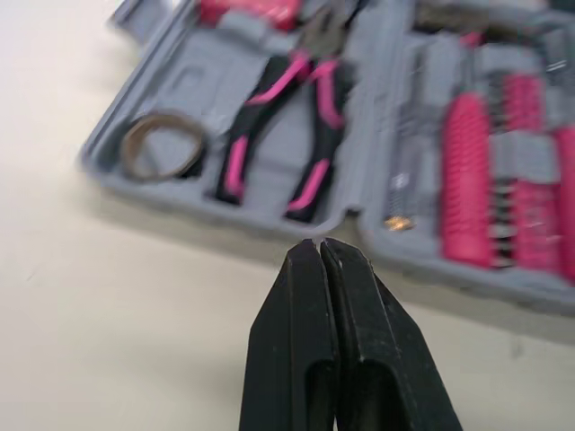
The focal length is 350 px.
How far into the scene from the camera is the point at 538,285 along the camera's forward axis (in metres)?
0.15

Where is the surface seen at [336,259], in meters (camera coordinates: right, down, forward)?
(0.010, 0.010, 0.077)

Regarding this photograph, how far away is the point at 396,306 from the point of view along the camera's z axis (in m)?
0.07

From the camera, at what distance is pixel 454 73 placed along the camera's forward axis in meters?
0.21

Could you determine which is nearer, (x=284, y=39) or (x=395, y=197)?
(x=395, y=197)

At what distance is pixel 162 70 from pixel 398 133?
132 mm

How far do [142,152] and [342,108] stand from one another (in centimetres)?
10.4

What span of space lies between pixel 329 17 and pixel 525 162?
143 mm

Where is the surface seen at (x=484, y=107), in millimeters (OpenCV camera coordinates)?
(107, -59, 194)

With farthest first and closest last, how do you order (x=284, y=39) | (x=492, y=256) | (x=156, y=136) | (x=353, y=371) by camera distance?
(x=284, y=39) > (x=156, y=136) > (x=492, y=256) > (x=353, y=371)

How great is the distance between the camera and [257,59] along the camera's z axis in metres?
0.20

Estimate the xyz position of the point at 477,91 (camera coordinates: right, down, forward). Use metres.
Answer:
(0.108, -0.071, 0.202)

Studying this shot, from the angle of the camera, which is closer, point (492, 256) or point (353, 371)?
point (353, 371)

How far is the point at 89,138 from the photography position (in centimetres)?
16.4

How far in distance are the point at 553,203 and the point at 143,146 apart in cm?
20.3

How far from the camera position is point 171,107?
0.18m

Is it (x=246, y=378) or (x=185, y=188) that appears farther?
(x=185, y=188)

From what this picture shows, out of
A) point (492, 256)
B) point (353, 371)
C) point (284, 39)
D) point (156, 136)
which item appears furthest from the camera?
point (284, 39)

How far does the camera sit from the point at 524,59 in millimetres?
222

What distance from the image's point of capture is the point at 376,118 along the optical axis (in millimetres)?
180

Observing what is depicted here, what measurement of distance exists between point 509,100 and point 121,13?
0.715ft

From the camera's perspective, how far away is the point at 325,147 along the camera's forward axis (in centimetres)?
17.1

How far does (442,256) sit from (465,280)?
13 mm
